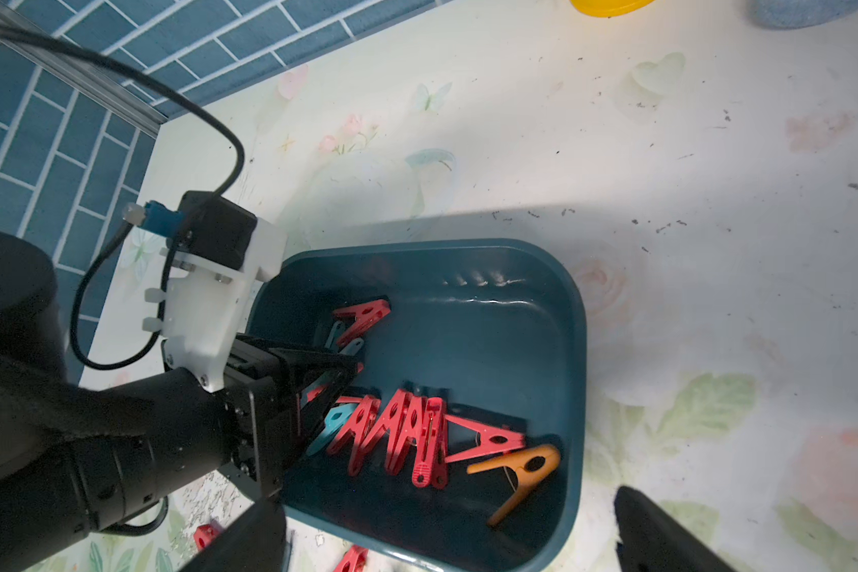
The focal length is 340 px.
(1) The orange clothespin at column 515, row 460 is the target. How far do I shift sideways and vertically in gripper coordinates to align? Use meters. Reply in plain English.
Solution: The alignment correction needed for the orange clothespin at column 515, row 460 in the gripper's own frame is 0.045 m right and 0.084 m down.
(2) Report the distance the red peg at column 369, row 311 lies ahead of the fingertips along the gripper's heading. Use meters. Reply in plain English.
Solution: The red peg at column 369, row 311 lies ahead of the gripper tips, along the gripper axis, by 0.201 m.
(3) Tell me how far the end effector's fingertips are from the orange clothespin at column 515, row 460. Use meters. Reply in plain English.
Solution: Right now, the orange clothespin at column 515, row 460 is 0.131 m from the gripper tips.
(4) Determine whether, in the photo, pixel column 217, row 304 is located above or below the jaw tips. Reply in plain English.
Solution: Pixel column 217, row 304 appears above the jaw tips in the photo.
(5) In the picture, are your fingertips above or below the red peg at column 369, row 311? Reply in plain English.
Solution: In the picture, the fingertips are below the red peg at column 369, row 311.
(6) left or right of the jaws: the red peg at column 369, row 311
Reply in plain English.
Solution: Horizontally, the red peg at column 369, row 311 is offset from the gripper to the left.
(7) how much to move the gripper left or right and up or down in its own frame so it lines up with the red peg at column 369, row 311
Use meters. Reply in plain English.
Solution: In the gripper's own frame, pointing the fingers straight at the red peg at column 369, row 311 calls for a shift of 0.063 m left and 0.044 m down.
